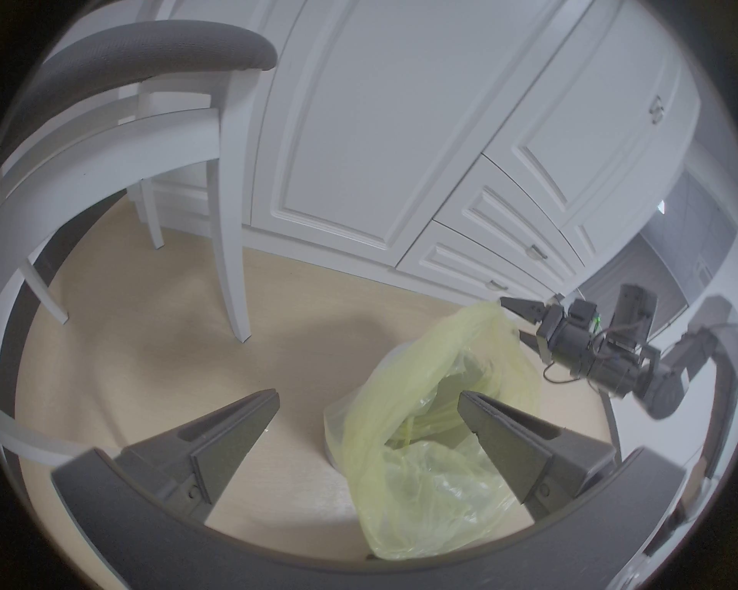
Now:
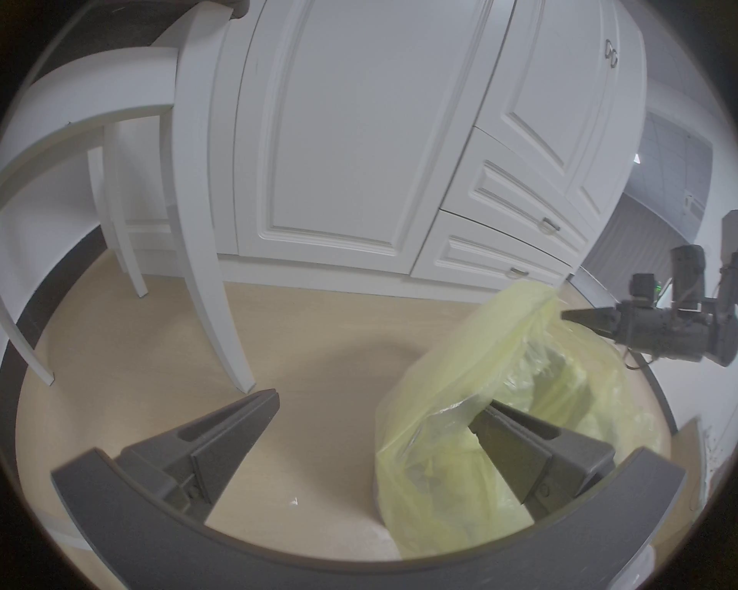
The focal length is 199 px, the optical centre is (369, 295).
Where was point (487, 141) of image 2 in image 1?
[491, 169]
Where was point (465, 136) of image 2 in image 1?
[470, 161]
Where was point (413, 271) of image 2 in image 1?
[399, 265]
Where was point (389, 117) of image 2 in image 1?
[402, 133]
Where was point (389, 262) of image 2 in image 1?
[379, 254]
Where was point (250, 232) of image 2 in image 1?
[263, 209]
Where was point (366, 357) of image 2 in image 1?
[343, 330]
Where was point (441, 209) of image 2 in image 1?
[433, 219]
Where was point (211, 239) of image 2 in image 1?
[240, 242]
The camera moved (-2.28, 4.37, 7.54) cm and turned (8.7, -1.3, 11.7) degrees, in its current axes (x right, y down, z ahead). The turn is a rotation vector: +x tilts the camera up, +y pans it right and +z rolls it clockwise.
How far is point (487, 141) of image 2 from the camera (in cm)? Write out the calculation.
Match in image 1: (491, 169)
Lens distortion: too large to triangulate
Depth by eye ~ 29.3 cm
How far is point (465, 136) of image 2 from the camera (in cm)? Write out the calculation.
Match in image 1: (470, 161)
Lens distortion: too large to triangulate
Depth by eye ~ 28.9 cm
